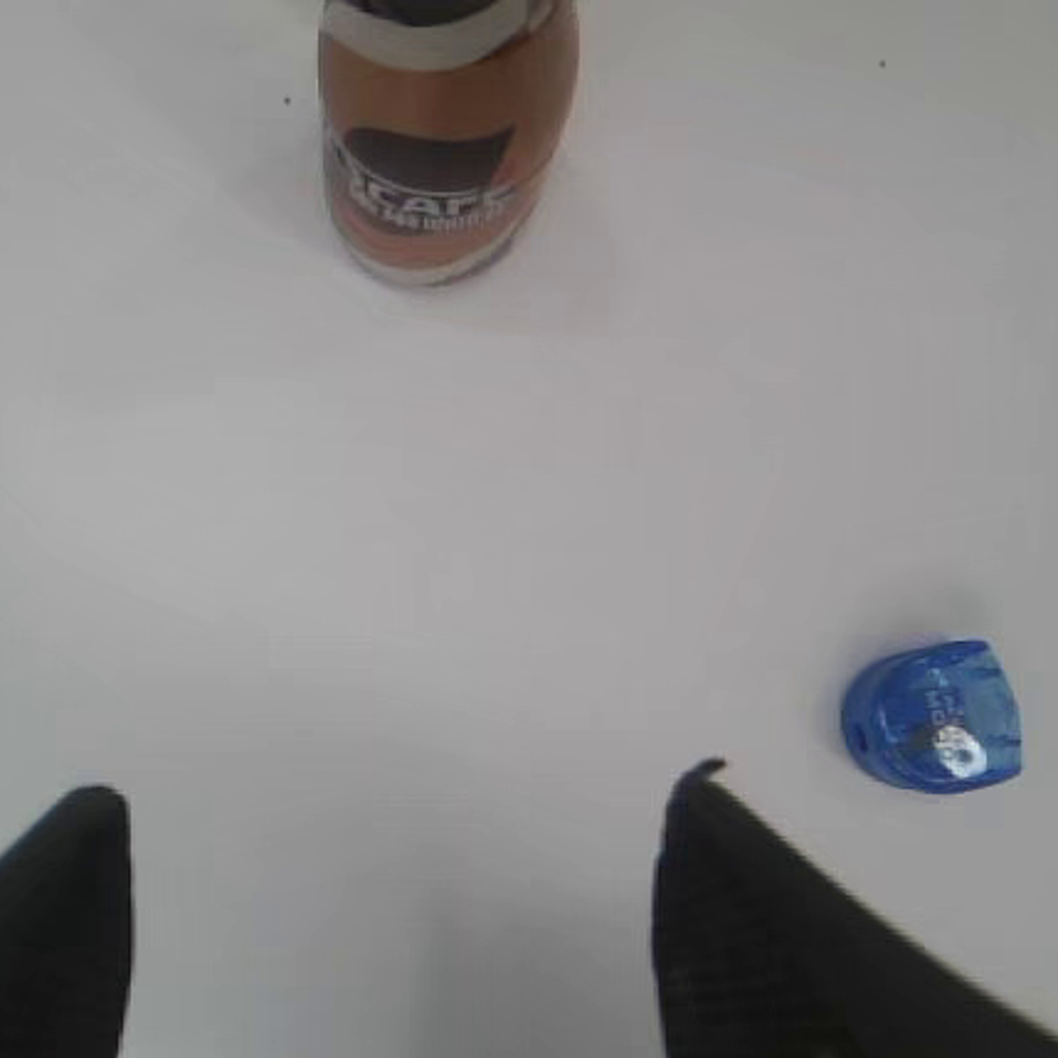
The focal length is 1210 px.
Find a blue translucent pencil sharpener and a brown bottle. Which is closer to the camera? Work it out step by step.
Blue translucent pencil sharpener: pixel (928, 713), depth ~ 30.5 cm
Brown bottle: pixel (447, 92), depth ~ 23.8 cm
Compare the depths: 23.8 < 30.5
Closer: brown bottle
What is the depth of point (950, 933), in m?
0.320
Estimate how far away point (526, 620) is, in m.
0.327
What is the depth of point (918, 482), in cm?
33.2
